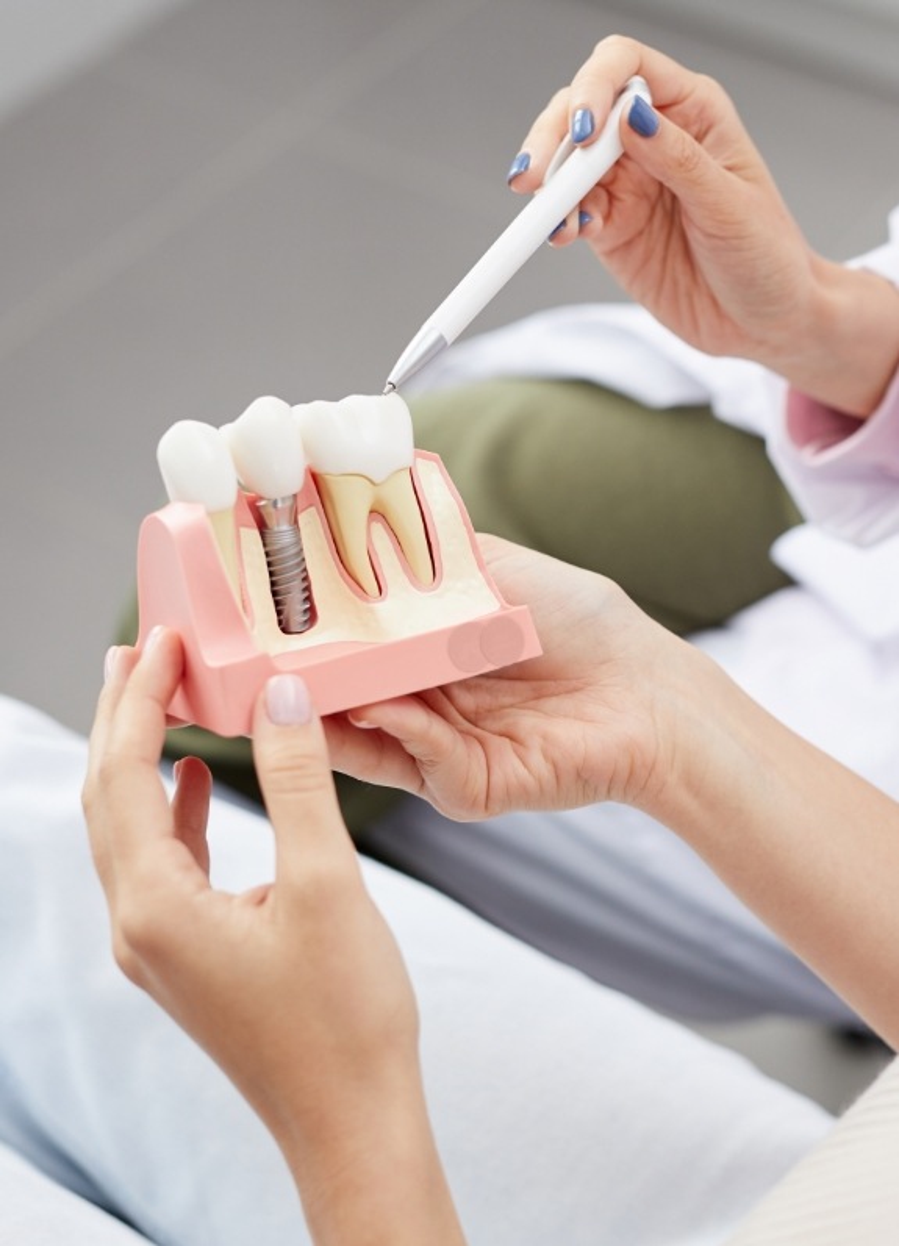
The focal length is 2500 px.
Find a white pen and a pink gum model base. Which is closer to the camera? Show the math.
White pen: pixel (519, 239), depth ≈ 77.2 cm
Pink gum model base: pixel (325, 665), depth ≈ 67.9 cm
Depths: 67.9 < 77.2
Answer: pink gum model base
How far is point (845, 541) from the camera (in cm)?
99.3
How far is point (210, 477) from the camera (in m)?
0.683
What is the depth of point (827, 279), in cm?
93.2
